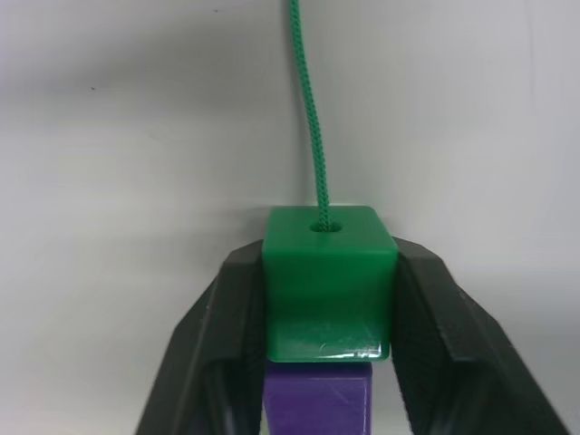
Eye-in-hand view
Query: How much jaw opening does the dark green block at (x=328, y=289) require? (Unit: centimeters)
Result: 2.7
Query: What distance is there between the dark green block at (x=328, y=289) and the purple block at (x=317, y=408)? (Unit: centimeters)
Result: 3.6
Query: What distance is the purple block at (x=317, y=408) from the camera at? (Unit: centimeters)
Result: 9.0
